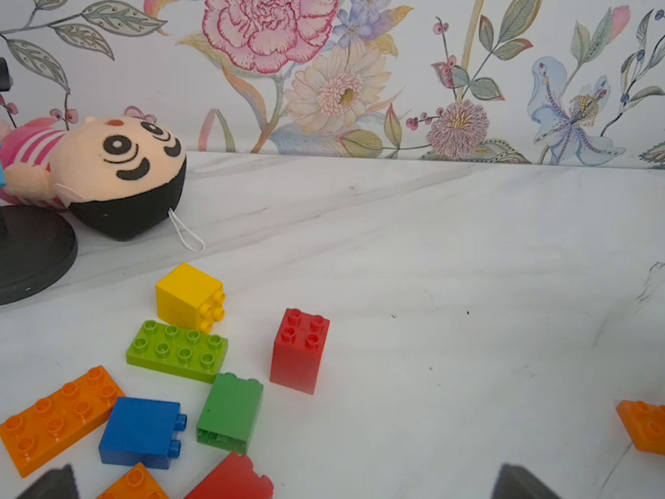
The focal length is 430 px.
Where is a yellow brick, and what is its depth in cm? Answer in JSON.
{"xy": [191, 296], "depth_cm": 30.9}
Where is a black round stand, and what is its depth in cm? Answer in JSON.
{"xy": [2, 250], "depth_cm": 34.4}
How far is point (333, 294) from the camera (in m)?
0.38
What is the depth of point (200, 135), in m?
0.58
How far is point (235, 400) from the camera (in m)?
0.27
